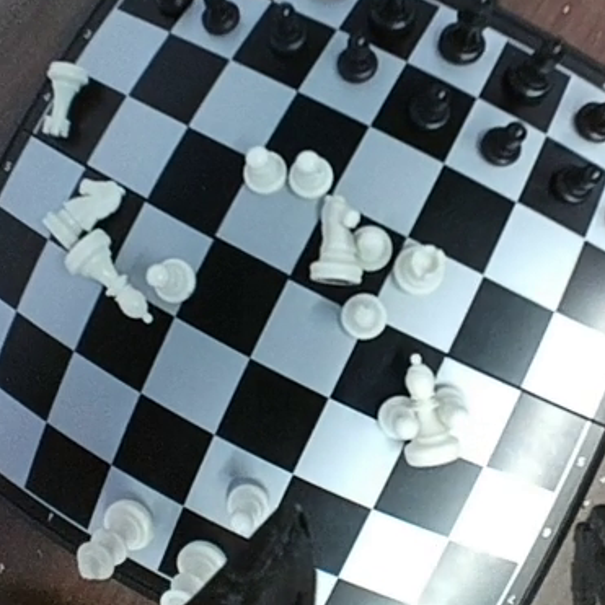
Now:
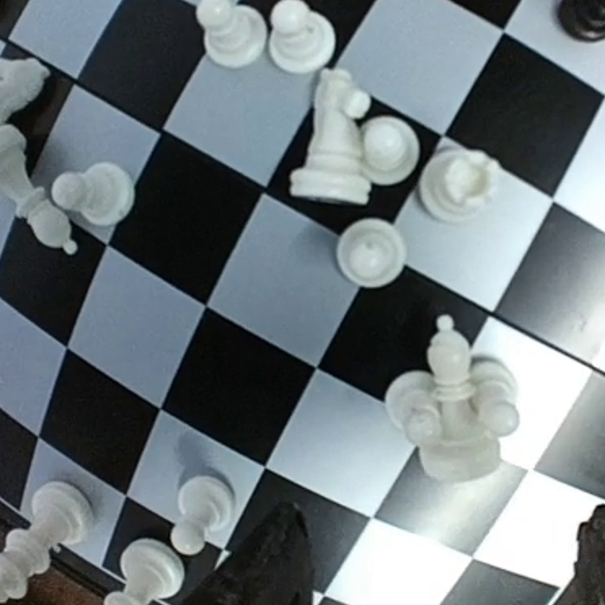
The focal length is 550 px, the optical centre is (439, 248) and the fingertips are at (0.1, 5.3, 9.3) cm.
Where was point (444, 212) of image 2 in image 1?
[411, 287]
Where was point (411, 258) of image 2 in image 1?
[390, 319]
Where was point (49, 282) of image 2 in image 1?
[127, 344]
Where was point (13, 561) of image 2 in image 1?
[107, 548]
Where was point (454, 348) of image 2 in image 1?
[423, 374]
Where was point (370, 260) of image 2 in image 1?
[363, 321]
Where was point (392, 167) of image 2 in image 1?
[375, 259]
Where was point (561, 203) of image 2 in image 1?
[489, 277]
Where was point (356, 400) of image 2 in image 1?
[358, 420]
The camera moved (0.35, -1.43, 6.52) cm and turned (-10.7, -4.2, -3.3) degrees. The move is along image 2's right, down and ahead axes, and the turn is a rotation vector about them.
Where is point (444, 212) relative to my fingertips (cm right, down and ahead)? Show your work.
In image 1: (411, 287)
Lens distortion: small
Without the rotation = (411, 287) rotated by (10.7, 4.2, 3.3) degrees = (452, 183)
Disparity in y = 183 - 212 = -29 px
Pixels from centre = 183 - 248 = -65 px
Depth = (focal length * move down - pixels from centre * move ahead) / disparity = (550 * (-1.43) - (-65) * 6.52) / (-29) = (-786.5 - (-423.8)) / (-29) = -362.7 / (-29) = 12.5 cm
Right of the camera = (x - centre x) * depth / focal length = (444 - 439) * 12.5 / 550 = 0.1 cm
Down from the camera = (y - centre y) * depth / focal length = (212 - 248) * 12.5 / 550 = -0.8 cm
From the fingertips = (right, down, depth) - fingertips = (0.1, -0.8, 12.5) - (0.1, 5.3, 9.3) = (0.0, -6.1, 3.2) cm
Between the fingers? no
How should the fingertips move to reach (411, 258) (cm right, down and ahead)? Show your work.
In image 1: (390, 319)
Lens distortion: small
Without the rotation = (390, 319) rotated by (10.7, 4.2, 3.3) degrees = (430, 214)
Disparity in y = 214 - 258 = -44 px
Pixels from centre = 214 - 248 = -34 px
Depth = (focal length * move down - pixels from centre * move ahead) / disparity = (550 * (-1.43) - (-34) * 6.52) / (-44) = (-786.5 - (-221.68)) / (-44) = -564.82 / (-44) = 12.8 cm
Right of the camera = (x - centre x) * depth / focal length = (411 - 439) * 12.8 / 550 = -0.7 cm
Down from the camera = (y - centre y) * depth / focal length = (258 - 248) * 12.8 / 550 = 0.2 cm
From the fingertips = (right, down, depth) - fingertips = (-0.7, 0.2, 12.8) - (0.1, 5.3, 9.3) = (-0.8, -5.1, 3.5) cm
Between the fingers? no
